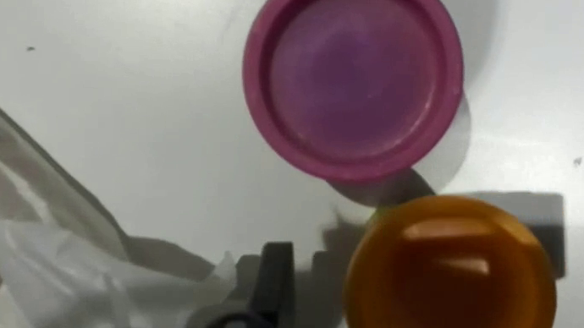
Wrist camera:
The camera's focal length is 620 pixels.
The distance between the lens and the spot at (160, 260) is 20.7cm.
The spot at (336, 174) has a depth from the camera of 14.4cm.
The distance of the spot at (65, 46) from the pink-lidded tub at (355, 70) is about 10.3cm.
